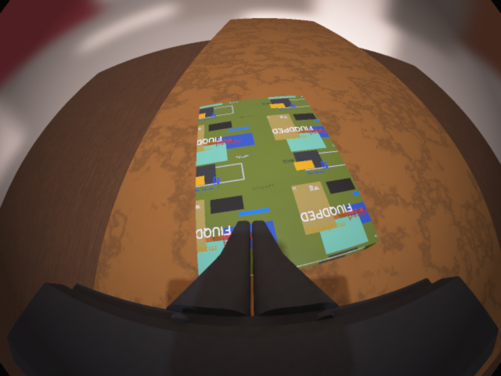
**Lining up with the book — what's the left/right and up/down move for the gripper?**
right by 2.1 cm, up by 0.3 cm

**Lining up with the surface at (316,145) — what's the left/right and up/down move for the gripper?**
right by 6.5 cm, up by 2.9 cm

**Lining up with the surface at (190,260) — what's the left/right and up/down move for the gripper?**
left by 5.0 cm, down by 5.3 cm

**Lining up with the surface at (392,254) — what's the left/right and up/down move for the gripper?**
right by 13.2 cm, down by 5.0 cm

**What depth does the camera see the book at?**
15.3 cm

